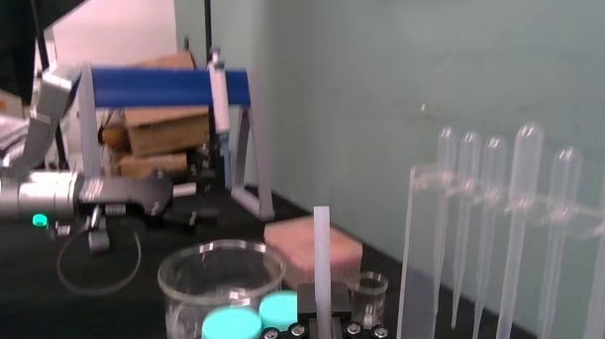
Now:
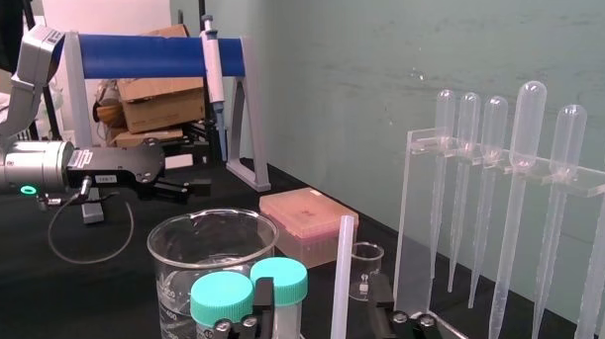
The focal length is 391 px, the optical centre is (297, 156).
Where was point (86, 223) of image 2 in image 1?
[93, 252]
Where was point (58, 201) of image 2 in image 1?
[68, 231]
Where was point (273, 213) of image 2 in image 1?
[278, 243]
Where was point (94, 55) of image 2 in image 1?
[105, 87]
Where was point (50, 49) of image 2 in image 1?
[68, 87]
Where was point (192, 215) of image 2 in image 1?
[201, 249]
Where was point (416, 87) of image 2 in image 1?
[419, 117]
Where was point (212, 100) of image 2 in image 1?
[218, 130]
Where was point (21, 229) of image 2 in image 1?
[28, 257]
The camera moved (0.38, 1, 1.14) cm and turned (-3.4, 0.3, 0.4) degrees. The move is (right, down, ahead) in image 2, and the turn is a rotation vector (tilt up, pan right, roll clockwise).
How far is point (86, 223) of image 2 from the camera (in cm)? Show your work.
Same point in image 1: (93, 252)
Lens distortion: small
With the camera's turn undone = (93, 252) rotated by (3.4, -0.3, -0.4) degrees = (94, 229)
Parallax in x = 94 - 86 = 8 px, too small to triangulate
Depth by eye ≈ 57.4 cm
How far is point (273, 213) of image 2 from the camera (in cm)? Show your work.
Same point in image 1: (278, 243)
Lens distortion: small
With the camera's turn undone = (278, 243) rotated by (3.4, -0.3, -0.4) degrees = (277, 219)
Parallax in y = 219 - 213 = 6 px, too small to triangulate
Depth by eye ≈ 49.9 cm
